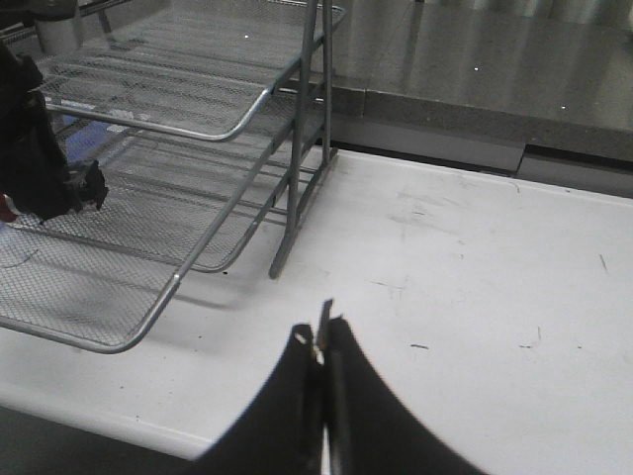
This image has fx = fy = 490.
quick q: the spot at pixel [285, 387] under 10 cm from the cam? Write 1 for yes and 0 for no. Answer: 1
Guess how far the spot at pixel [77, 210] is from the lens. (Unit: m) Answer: 0.371 m
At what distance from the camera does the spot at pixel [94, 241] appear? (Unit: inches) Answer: 19.9 in
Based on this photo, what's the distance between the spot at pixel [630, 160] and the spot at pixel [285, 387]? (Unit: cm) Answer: 69.1 cm
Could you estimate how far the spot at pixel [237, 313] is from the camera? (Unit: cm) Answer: 44.8 cm
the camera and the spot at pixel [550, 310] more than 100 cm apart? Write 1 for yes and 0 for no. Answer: 0
